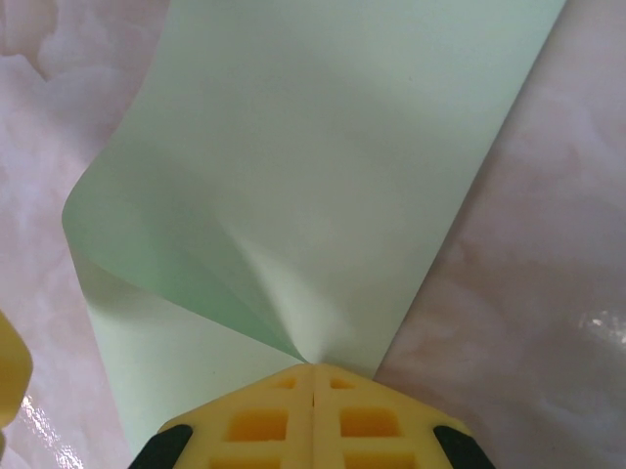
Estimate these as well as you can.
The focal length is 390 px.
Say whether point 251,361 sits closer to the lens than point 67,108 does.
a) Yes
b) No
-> a
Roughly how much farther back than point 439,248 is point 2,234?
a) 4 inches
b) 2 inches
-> b
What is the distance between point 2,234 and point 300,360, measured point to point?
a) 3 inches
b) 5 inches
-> b
